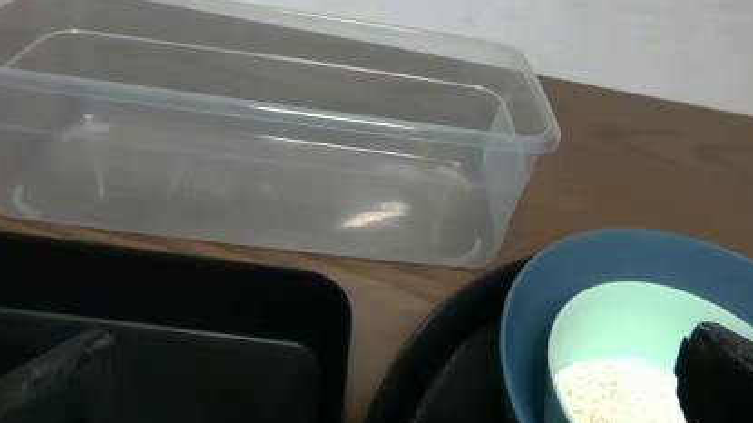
With the gripper at the image centre, which of its sides is less likely to bump the bowl at [675, 260], left or right? Format: JSON
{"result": "left"}
Would shoving the bowl at [675, 260] leftward bring it closer to the middle of the picture? Format: JSON
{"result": "yes"}
